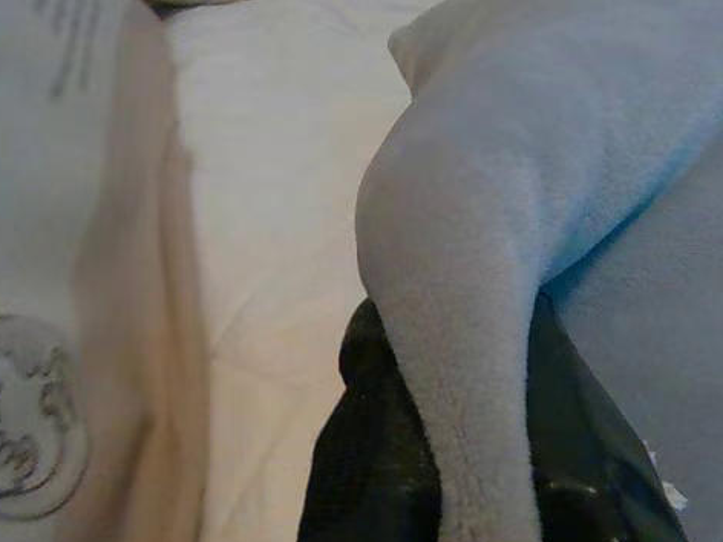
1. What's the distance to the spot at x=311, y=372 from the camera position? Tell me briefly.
The spot at x=311, y=372 is at a depth of 383 mm.
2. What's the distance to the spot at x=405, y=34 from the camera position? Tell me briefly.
The spot at x=405, y=34 is at a depth of 235 mm.
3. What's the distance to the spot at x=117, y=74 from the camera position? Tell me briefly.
The spot at x=117, y=74 is at a depth of 630 mm.
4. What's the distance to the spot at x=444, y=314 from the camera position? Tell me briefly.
The spot at x=444, y=314 is at a depth of 66 mm.
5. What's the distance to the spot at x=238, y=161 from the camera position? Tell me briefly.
The spot at x=238, y=161 is at a depth of 595 mm.
